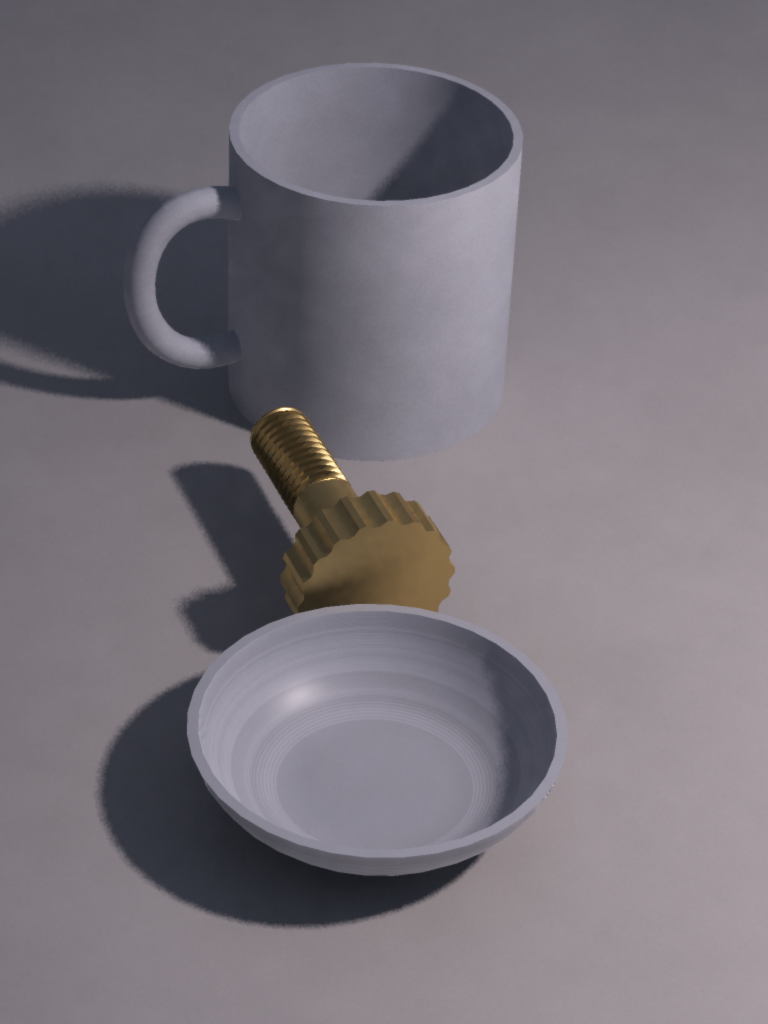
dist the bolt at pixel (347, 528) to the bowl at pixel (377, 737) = 6 centimetres
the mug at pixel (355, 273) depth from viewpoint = 80 centimetres
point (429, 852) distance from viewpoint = 67 centimetres
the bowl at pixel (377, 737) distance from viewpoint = 73 centimetres
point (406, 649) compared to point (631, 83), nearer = point (406, 649)
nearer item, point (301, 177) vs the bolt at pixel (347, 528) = the bolt at pixel (347, 528)
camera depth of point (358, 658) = 74 centimetres
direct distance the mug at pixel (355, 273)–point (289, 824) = 19 centimetres
